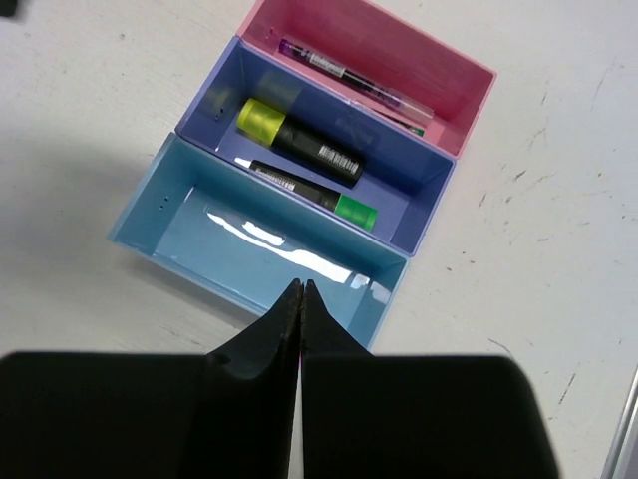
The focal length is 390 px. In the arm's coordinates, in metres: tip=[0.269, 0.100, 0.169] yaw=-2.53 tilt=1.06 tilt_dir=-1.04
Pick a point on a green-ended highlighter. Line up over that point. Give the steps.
Green-ended highlighter: at (342, 205)
Going straight down, the gripper lands at: (284, 299)
Error right in the picture ≈ 0.041 m
Error up in the picture ≈ 0.070 m
Picture right, in the arm's axes = (cos(yaw), sin(yaw)) = (cos(-2.53), sin(-2.53)) = (-0.819, -0.574)
Picture up, in the arm's axes = (-sin(yaw), cos(yaw)) = (0.574, -0.819)
Move = error right · picture right + error up · picture up = 0.041 · (-0.819, -0.574) + 0.070 · (0.574, -0.819) = (0.007, -0.081) m
Target = tip + move = (0.269, 0.100) + (0.007, -0.081) = (0.276, 0.019) m
Length of the move = √(0.007² + (-0.081)²) = 0.081 m
Already lined up (within 0.02 m)? 0.081 ≥ 0.02, so no
